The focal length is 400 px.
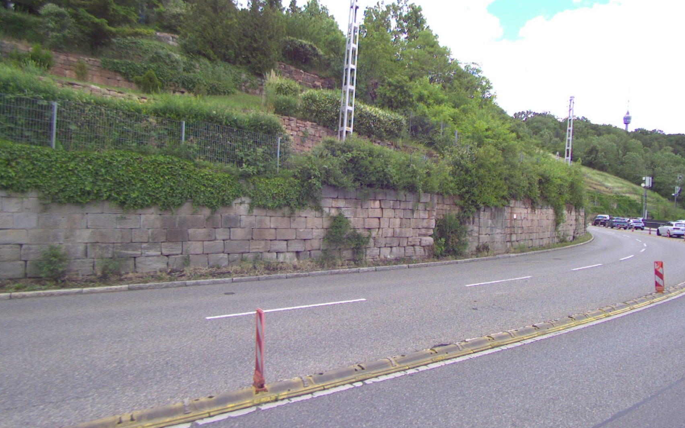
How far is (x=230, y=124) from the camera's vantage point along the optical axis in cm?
1053

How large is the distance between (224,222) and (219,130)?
7.85ft

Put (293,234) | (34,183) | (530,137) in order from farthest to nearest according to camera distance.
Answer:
(530,137) → (293,234) → (34,183)

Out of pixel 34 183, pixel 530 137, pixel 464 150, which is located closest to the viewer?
pixel 34 183

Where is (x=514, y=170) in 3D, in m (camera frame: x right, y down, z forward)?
(7.88, -1.89, 18.13)

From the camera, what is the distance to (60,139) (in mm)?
8522

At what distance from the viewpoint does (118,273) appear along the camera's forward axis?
853cm

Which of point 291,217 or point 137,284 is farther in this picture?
point 291,217

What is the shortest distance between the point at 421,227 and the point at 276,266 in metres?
5.70

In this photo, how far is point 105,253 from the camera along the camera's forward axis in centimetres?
853

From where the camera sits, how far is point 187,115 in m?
9.92

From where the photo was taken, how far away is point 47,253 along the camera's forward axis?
7.95m

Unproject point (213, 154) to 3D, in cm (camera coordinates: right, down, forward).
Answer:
(-337, -148, 1039)

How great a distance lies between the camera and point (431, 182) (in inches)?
558

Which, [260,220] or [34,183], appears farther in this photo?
[260,220]

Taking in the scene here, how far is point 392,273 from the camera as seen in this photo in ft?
35.3

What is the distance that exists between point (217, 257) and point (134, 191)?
237 centimetres

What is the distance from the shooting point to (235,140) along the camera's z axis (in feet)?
34.3

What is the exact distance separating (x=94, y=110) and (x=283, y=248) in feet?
17.7

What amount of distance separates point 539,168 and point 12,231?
20.5 meters

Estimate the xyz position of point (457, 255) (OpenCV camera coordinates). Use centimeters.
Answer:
(426, 147, 1460)

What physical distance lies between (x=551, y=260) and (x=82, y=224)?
1463cm

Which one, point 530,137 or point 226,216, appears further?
point 530,137
